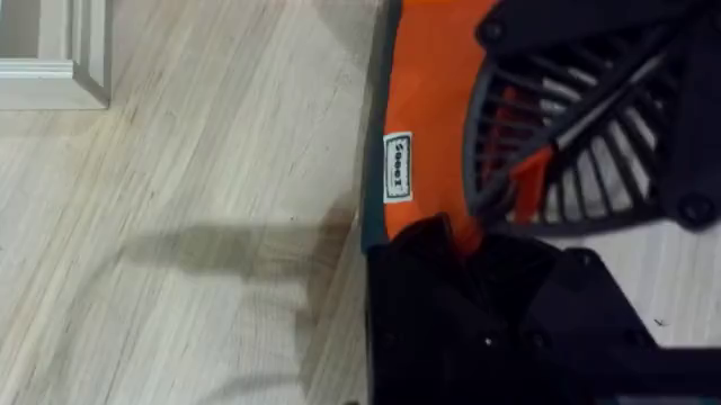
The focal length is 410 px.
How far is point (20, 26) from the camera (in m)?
0.220
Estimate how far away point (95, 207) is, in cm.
23.8
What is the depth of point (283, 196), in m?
0.255
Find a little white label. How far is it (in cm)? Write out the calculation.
Location: (397, 141)
Edges: (397, 133), (398, 202)
Size in the image = sqrt((398 - 397)^2 + (202 - 133)^2) = 69 px
Actual size ≈ 3.3 cm
Distance = focal length * actual size / size in the image = 410 * 3.3 / 69 = 19.6 cm
